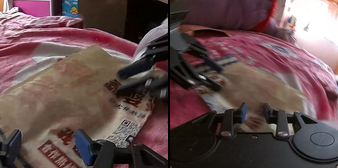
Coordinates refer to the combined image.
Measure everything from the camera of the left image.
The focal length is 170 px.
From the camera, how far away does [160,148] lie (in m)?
0.15

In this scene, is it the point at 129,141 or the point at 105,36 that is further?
the point at 105,36

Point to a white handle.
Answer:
(160,29)

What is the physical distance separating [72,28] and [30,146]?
32.2cm

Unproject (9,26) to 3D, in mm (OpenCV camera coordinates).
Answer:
(-237, -195, 484)

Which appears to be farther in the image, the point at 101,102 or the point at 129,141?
the point at 101,102

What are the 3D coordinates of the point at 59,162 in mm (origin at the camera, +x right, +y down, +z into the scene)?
(-19, 68, 131)

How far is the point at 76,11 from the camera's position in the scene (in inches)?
56.09

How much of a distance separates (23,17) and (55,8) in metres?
1.04

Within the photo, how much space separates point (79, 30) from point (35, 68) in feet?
0.58

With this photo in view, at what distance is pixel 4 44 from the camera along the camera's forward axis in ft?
1.05

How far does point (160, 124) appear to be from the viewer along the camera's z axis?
0.18 m

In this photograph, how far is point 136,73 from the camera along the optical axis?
0.23 metres

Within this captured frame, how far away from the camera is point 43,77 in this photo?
0.705 feet

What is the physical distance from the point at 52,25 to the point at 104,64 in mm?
250

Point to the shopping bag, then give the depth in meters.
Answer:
(67,97), 0.195 meters

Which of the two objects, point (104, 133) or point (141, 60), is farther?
point (141, 60)

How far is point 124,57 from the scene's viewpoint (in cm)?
31.6

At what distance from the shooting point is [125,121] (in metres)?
0.18
